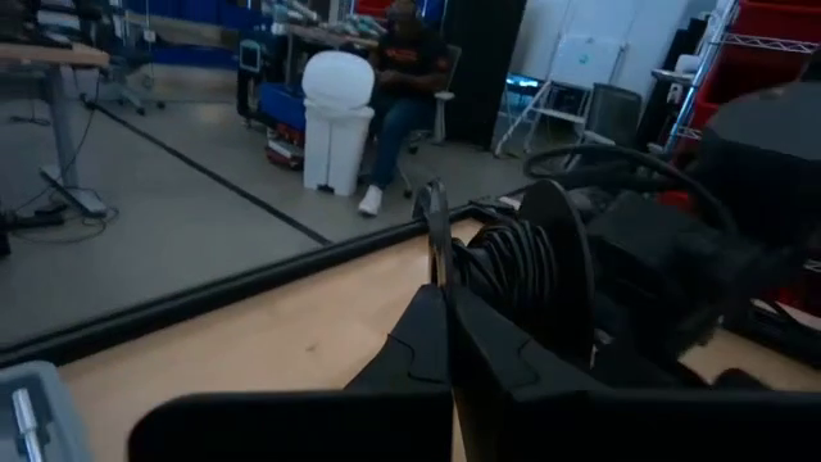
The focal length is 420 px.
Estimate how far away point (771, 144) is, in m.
0.193
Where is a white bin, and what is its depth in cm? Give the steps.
Position in the image: (335, 126)
Opposite edges: (306, 145), (362, 152)
Span in the image = sqrt((362 - 306)^2 + (152 - 145)^2) = 56 px
True span: about 38.7 cm
Distance from the camera = focal length * true span / span in the image = 420 * 38.7 / 56 = 290.3 cm
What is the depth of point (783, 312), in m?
0.511
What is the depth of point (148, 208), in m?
2.189
